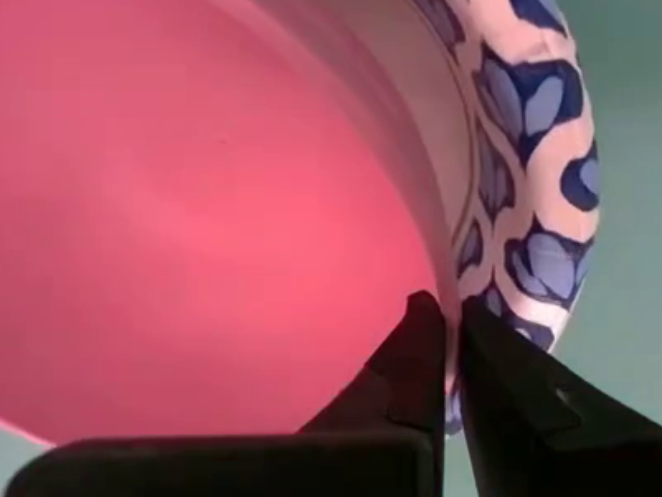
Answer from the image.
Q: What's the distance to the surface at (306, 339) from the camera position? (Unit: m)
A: I'd say 0.154 meters.
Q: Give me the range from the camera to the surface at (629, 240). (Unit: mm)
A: The camera is 157 millimeters from the surface at (629, 240).
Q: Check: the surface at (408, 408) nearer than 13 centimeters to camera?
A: yep
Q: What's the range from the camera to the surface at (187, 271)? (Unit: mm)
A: Close to 169 millimeters.
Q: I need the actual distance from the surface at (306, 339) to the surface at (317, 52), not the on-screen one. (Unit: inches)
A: About 3.6 inches.
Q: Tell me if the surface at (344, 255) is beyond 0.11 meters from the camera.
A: yep
